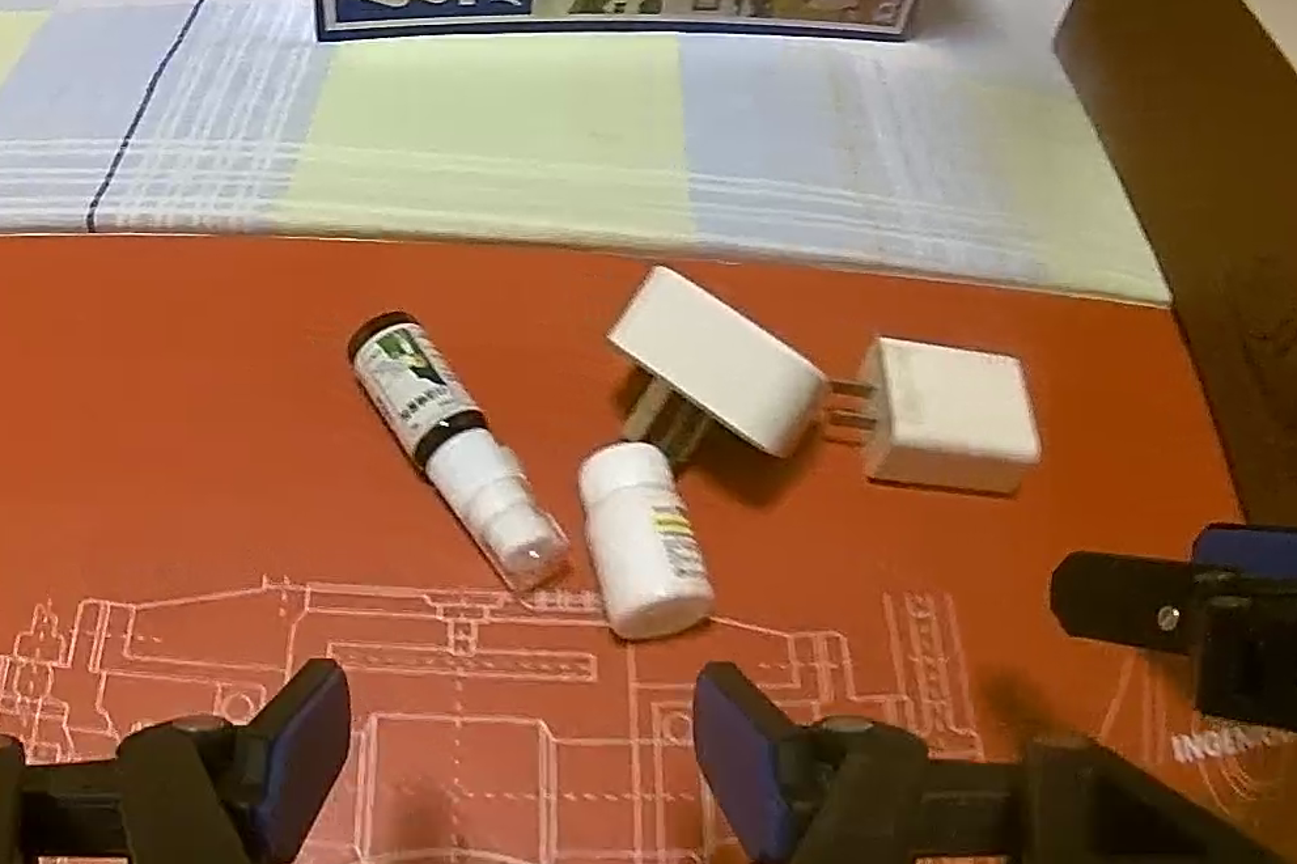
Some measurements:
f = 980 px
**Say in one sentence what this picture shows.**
Two small bottles and two white plug-in adapters lie on an orange-red surface in front of dark gripper fingers.

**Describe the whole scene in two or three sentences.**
An orange-red sheet printed with white technical line drawings covers the near part of a table, with a checked cloth in pale blue, yellow and white behind it. Two small bottles and two white electrical plugs rest on the sheet. Black and blue gripper parts show along the bottom and right edges, and part of a boxy item with a dark blue border is at the top.

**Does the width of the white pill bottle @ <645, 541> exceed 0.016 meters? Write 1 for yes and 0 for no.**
1

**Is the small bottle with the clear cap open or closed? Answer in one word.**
Closed

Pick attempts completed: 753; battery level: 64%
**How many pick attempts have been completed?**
753 pick attempts

